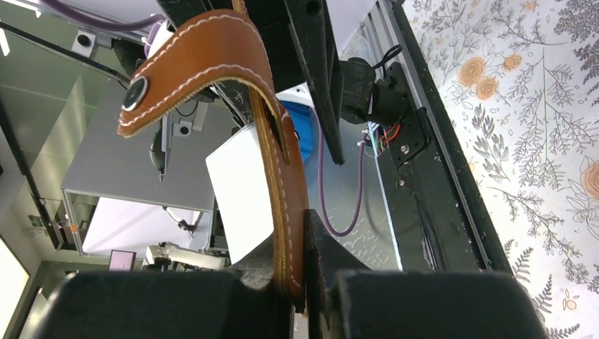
Prompt: Guess how far pixel x=165, y=192 is from the lens. Measure in m. No need to be exact. Number only.
Response: 2.3

Prompt: From where the camera sits, does pixel x=115, y=57 lie nearer than pixel x=204, y=144? Reply YES or NO.
Response: YES

Prompt: Does the camera see pixel x=573, y=73 at a greater distance than pixel x=21, y=257? Reply YES or NO.
Response: NO

Prompt: Say the depth of pixel x=138, y=153. Measure in m. No need to be exact. Number only.
Response: 2.3

Prompt: Estimate the distance that separates pixel x=138, y=153 and pixel x=285, y=286. Measure in m. No need to be exact. Number only.
Response: 2.5

